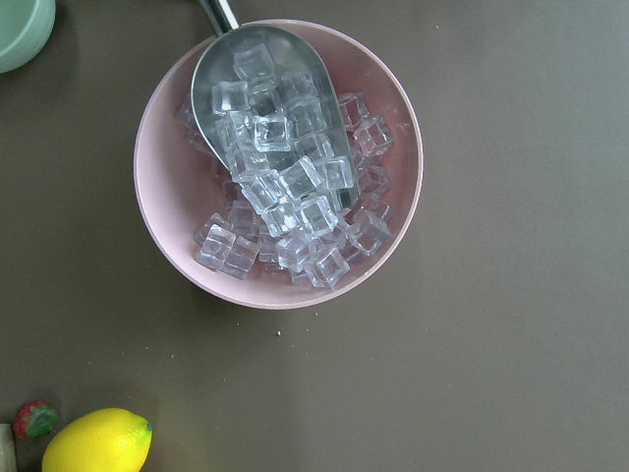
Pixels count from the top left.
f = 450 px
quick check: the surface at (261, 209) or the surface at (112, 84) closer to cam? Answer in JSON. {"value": "surface at (261, 209)"}
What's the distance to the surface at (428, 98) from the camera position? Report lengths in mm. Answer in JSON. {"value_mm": 399}
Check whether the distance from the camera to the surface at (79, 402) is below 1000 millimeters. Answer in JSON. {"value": true}
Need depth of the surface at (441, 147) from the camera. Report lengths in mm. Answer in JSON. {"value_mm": 397}
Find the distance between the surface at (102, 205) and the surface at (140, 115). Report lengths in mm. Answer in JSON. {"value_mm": 89}
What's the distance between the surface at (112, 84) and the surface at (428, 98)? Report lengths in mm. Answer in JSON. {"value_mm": 287}
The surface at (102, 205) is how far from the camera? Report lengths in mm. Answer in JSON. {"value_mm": 415}
